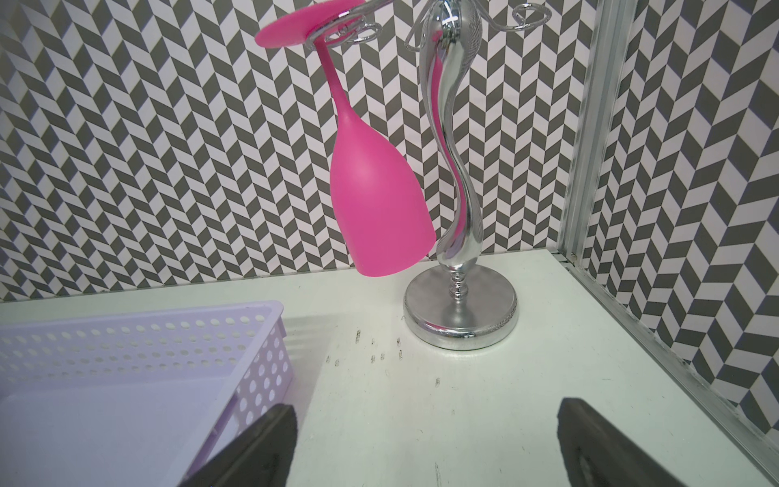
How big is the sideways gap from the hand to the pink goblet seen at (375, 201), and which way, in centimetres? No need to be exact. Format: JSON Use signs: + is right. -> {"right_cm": -3}
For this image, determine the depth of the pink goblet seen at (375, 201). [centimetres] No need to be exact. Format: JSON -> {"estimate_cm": 21}
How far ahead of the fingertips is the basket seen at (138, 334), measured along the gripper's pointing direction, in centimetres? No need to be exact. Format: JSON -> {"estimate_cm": 14}
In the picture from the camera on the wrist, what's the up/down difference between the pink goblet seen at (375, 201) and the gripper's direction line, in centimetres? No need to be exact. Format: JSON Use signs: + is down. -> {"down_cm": -3}
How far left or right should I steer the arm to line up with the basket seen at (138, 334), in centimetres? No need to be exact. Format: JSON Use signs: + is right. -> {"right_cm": -27}
